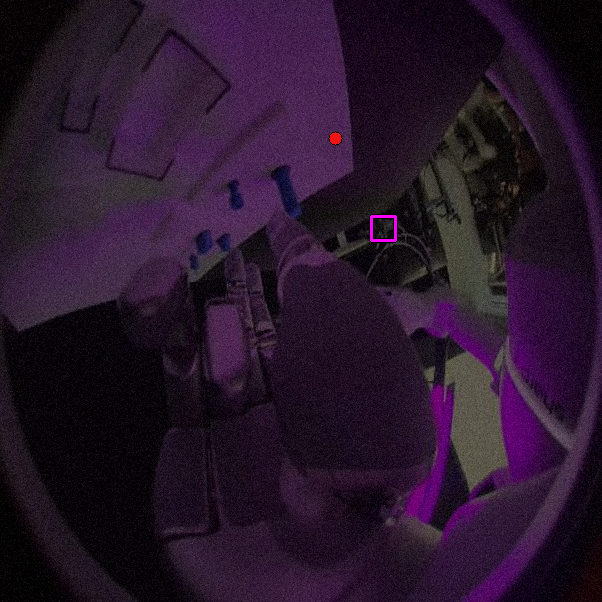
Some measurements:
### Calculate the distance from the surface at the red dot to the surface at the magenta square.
1.229 m

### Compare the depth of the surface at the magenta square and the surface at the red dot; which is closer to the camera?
The surface at the red dot

